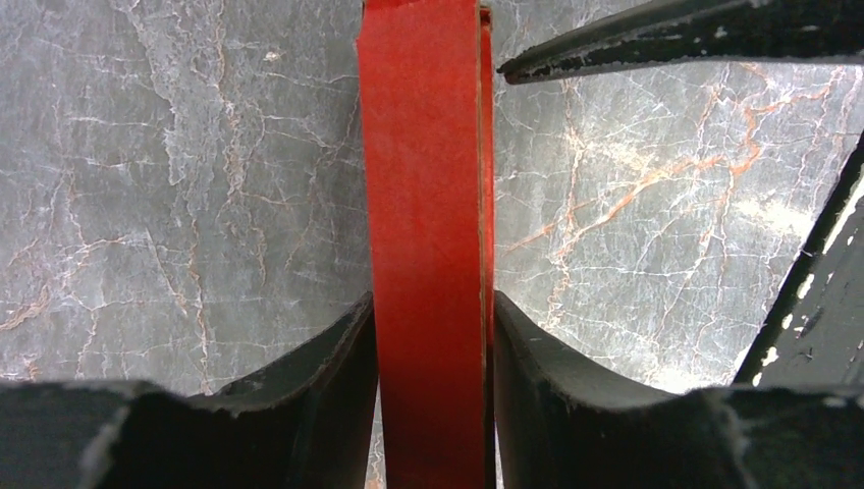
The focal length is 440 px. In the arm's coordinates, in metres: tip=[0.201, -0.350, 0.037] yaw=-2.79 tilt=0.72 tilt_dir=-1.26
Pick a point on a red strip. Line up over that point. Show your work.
Red strip: at (424, 45)
Spot straight below the gripper: (433, 300)
Gap right in the image: about -0.003 m
Gap up in the image: about 0.065 m
Image right, in the arm's axes = (cos(yaw), sin(yaw)) = (cos(-2.79), sin(-2.79)) = (-0.939, -0.344)
Image up, in the arm's axes = (-sin(yaw), cos(yaw)) = (0.344, -0.939)
Move = gap right * image right + gap up * image up = -0.003 * (-0.939, -0.344) + 0.065 * (0.344, -0.939) = (0.025, -0.060) m
New position = tip + move = (0.201, -0.350) + (0.025, -0.060) = (0.226, -0.410) m
Distance to move = sqrt(0.025^2 + (-0.060)^2) = 0.065 m
Already lined up (within 0.02 m)? 0.065 >= 0.02, so no
